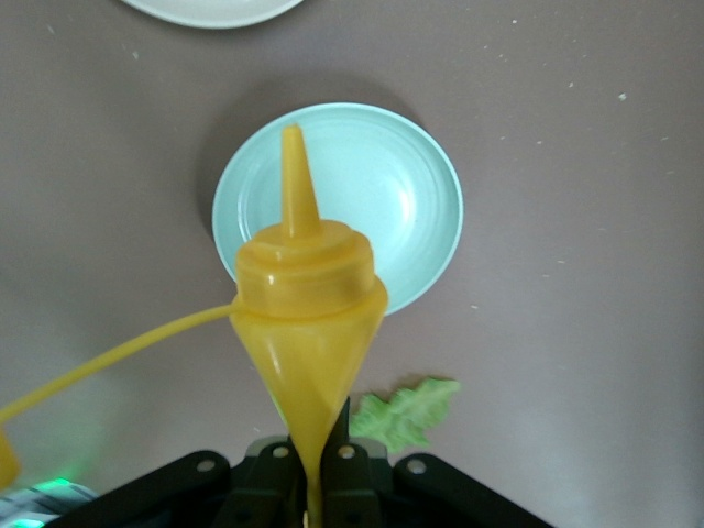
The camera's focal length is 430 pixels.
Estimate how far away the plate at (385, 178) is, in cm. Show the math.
Actual span ~ 19.0 cm
Edge pixels: (223, 173), (460, 229)
Span in the image = sqrt((460 - 223)**2 + (229 - 173)**2) = 244 px
Depth = focal length * actual span / span in the image = 430 * 19.0 / 244 = 33.5 cm
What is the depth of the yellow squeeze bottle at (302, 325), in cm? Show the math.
Actual span ~ 3.6 cm
Edge pixels: (233, 305), (369, 346)
Span in the image = sqrt((369 - 233)**2 + (346 - 305)**2) = 142 px
Depth = focal length * actual span / span in the image = 430 * 3.6 / 142 = 10.9 cm
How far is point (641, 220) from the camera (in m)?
0.399
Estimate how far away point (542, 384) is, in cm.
52.1
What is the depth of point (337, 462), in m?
0.112
